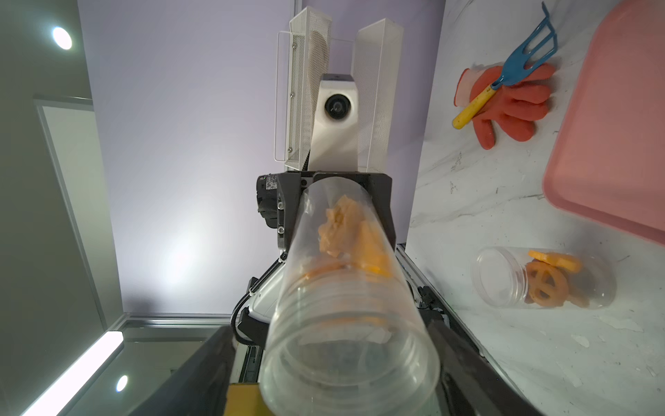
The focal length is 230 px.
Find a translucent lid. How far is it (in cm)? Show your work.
Location: (497, 273)
Edges: (472, 280), (523, 273)
Size in pixels = √((523 − 472)² + (280 − 273)²) = 51 px
Real size ≈ 6.0 cm
Depth = focal length × real size / size in pixels = 230 × 6.0 / 51 = 27.1 cm
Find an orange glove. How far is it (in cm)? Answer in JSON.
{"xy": [516, 106], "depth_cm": 36.5}
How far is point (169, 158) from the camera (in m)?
0.68
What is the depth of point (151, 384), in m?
2.74
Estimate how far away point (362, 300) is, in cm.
7.7
